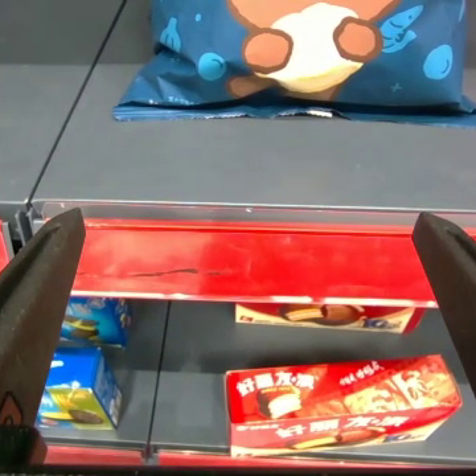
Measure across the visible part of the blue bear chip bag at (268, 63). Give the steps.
True span ≈ 17.3 cm
Edges: (148, 63), (463, 63)
Span in pixels = 463 − 148 = 315 px
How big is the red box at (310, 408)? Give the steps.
True span ≈ 24.6 cm
Edges: (229, 415), (458, 396)
Span in pixels = √((458 − 229)² + (415 − 396)²) = 230 px
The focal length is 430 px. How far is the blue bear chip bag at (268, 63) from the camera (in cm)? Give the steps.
Distance = focal length × true span ÷ span in pixels = 430 × 17.3 ÷ 315 = 23.6 cm
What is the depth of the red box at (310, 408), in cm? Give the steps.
Distance = focal length × true span ÷ span in pixels = 430 × 24.6 ÷ 230 = 46.0 cm
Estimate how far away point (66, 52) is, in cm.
31.5
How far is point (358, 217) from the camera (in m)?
0.204
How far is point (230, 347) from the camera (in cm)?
59.8
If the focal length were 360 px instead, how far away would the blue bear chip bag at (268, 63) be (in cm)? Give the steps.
Distance = focal length × true span ÷ span in pixels = 360 × 17.3 ÷ 315 = 19.8 cm
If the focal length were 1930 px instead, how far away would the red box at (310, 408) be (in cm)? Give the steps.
Distance = focal length × true span ÷ span in pixels = 1930 × 24.6 ÷ 230 = 206.4 cm
